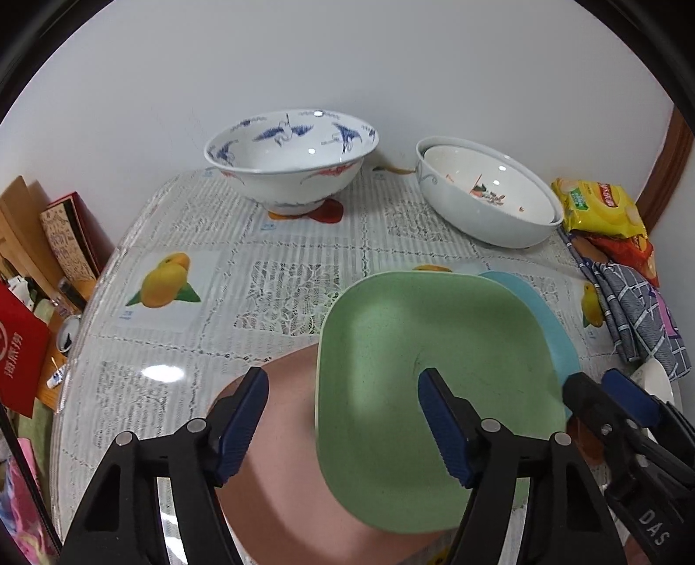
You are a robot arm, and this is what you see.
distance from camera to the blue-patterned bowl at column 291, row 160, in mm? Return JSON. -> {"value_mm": 317}
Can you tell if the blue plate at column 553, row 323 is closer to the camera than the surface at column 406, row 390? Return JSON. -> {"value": false}
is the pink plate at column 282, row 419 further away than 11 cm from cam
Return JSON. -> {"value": true}
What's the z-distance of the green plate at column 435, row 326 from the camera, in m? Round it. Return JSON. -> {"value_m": 0.16}
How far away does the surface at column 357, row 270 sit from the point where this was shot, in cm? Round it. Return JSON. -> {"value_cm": 24}
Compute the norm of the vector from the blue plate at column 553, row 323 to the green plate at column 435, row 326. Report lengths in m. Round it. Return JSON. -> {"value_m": 0.13}
